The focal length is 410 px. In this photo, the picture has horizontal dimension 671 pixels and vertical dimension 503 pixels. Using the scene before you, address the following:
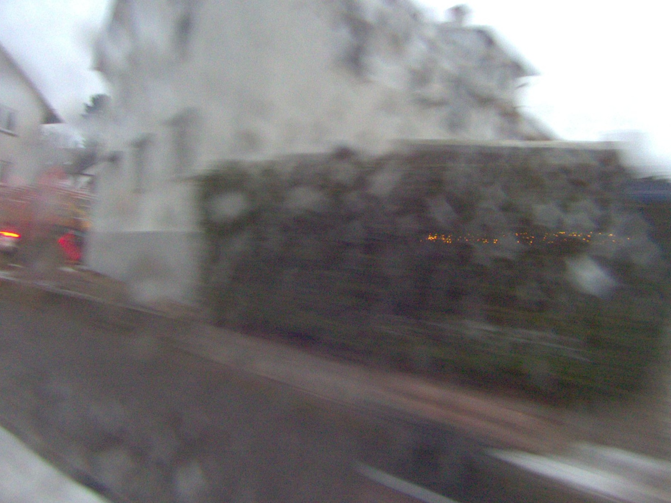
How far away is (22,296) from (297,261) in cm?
565

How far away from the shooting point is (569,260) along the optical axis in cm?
330

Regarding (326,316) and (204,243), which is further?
(204,243)

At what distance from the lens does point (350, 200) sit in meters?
4.17

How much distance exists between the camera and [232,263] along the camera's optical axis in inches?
199

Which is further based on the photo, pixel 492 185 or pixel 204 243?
pixel 204 243

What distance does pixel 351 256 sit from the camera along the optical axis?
432 centimetres

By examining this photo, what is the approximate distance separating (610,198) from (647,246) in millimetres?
575

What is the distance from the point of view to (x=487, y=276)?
11.8 feet

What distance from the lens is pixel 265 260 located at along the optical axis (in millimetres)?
4995

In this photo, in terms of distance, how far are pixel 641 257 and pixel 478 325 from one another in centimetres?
142

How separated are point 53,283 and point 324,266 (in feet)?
21.9

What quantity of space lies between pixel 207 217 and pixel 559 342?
411 cm

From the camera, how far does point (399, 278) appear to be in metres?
4.01

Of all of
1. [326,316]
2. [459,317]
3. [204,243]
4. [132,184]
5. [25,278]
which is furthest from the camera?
[132,184]

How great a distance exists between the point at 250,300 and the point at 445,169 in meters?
2.60

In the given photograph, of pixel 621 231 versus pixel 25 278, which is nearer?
pixel 621 231

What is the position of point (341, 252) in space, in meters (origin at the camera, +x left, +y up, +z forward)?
(-0.07, -0.01, 4.56)

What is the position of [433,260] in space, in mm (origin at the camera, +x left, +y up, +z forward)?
(-913, -81, 3832)

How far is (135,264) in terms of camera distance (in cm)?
925

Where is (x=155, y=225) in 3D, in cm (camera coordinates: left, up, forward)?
(371, 52, 862)

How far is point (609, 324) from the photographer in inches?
125

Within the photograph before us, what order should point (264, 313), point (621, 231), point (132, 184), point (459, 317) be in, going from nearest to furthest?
point (621, 231)
point (459, 317)
point (264, 313)
point (132, 184)
